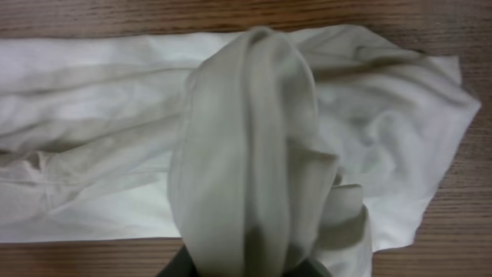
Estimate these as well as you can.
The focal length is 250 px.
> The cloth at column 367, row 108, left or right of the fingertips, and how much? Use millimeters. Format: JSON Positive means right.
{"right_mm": 80}
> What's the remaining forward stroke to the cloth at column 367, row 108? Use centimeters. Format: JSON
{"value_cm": 8.4}
